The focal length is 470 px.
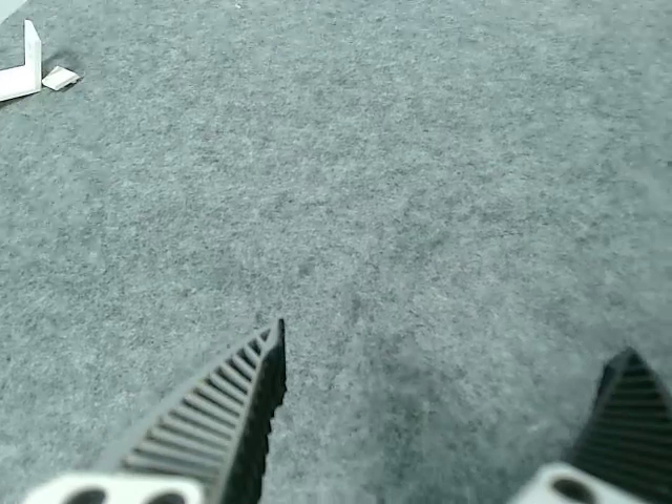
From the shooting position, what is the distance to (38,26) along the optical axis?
37.0 cm

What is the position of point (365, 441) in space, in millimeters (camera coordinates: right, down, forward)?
(12, 67, 169)

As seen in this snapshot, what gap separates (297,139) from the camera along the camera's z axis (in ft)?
0.84

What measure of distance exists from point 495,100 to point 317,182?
0.10m

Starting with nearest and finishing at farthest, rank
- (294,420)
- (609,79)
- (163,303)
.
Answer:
(294,420) < (163,303) < (609,79)

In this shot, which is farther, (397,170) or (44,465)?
(397,170)

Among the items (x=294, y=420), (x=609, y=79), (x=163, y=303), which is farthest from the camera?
(x=609, y=79)

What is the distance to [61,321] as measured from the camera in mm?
215

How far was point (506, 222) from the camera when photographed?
0.21 m

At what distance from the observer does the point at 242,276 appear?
214 millimetres

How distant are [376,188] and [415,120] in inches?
1.98

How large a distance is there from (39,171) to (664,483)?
0.31 m

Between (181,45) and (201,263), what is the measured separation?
0.18 meters

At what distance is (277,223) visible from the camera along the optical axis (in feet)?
0.75

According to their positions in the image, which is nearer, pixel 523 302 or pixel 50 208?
pixel 523 302

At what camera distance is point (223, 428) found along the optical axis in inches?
3.49

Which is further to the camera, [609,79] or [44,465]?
[609,79]

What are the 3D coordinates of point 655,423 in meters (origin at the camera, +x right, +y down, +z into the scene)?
(0.055, 0.029, 0.080)

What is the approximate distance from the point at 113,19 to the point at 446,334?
1.123 feet

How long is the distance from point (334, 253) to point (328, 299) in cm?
2.3

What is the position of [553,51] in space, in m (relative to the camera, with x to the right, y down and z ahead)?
(0.125, -0.114, 0.268)

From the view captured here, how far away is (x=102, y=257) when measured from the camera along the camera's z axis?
0.23 m

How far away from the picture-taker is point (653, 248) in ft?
0.64
